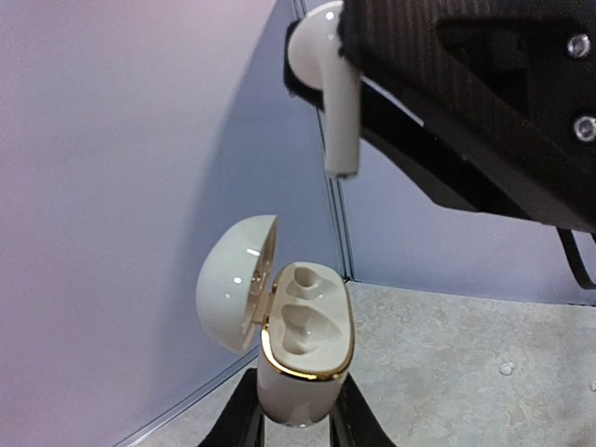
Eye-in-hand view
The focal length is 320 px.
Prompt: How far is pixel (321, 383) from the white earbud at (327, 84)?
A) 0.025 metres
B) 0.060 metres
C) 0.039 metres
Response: B

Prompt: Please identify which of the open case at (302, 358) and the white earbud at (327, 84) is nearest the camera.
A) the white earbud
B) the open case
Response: A

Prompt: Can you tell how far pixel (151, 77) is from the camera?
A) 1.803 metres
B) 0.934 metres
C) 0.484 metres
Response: C

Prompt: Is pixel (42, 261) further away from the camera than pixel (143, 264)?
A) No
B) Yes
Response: A

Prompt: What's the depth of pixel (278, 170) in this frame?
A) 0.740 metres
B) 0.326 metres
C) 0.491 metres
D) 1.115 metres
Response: A

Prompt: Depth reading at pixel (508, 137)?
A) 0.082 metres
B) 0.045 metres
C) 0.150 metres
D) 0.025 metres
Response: B

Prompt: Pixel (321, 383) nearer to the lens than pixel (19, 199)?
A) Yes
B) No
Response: A

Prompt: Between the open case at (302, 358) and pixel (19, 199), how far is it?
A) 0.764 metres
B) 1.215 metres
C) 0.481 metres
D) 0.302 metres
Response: C

